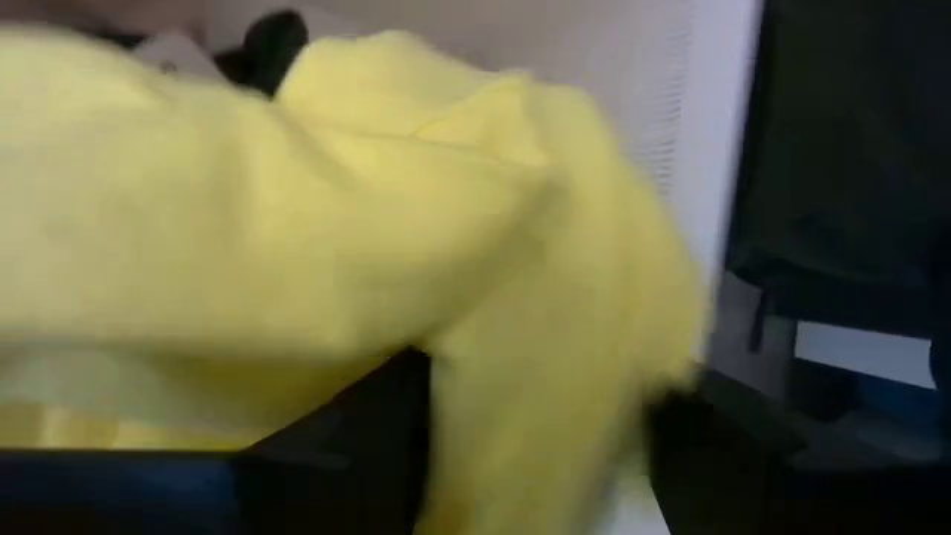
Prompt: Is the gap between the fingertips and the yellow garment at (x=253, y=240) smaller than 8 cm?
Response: yes

